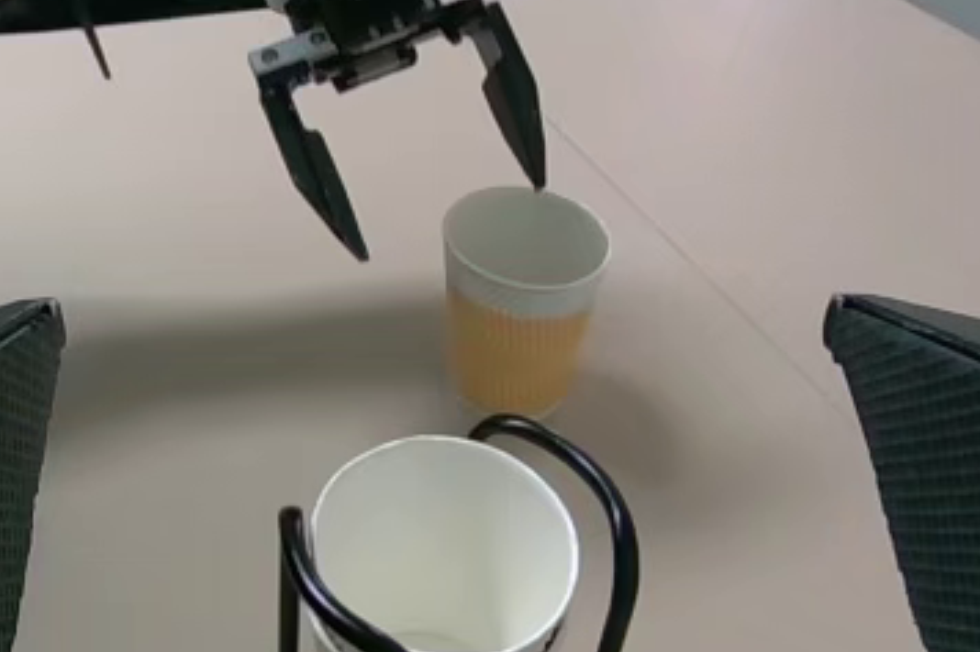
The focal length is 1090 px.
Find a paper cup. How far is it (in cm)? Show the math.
Pixel: (527, 254)
Edges: (450, 302), (593, 302)
Size in the image = 593 - 450 = 143 px
True size: about 5.8 cm
Distance = focal length * true size / size in the image = 1090 * 5.8 / 143 = 44.2 cm
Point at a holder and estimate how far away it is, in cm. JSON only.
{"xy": [301, 579], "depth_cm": 25.7}
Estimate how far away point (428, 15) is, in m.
0.41
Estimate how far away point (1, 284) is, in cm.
53.3
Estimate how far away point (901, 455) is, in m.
0.09
